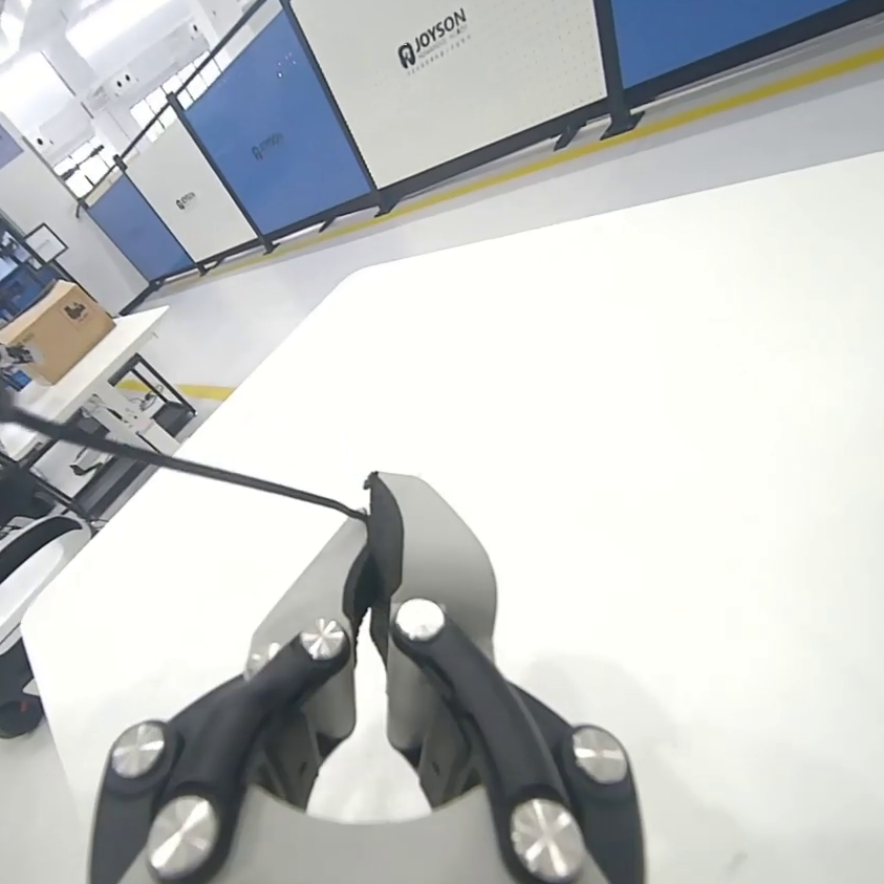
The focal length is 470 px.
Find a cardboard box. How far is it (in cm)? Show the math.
Location: (51, 328)
Edge pixels: (31, 353), (91, 297)
Size in the image = sqrt((91 - 31)^2 + (353 - 297)^2) = 82 px
Real size ≈ 27.7 cm
Distance = focal length * real size / size in the image = 470 * 27.7 / 82 = 158.8 cm
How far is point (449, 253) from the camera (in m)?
0.48
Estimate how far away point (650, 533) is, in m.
0.21
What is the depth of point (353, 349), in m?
0.47
